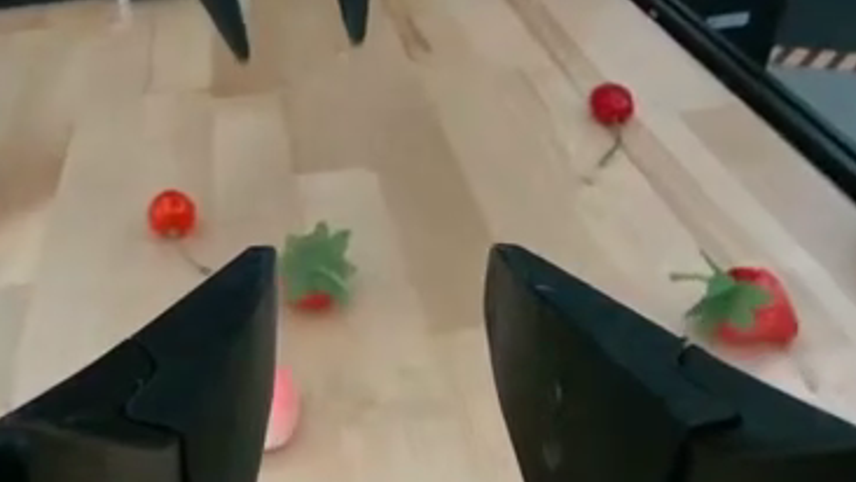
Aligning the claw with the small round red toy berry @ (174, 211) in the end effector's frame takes 0.09 metres left and 0.11 metres down.
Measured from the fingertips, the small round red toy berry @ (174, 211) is 0.30 metres away.
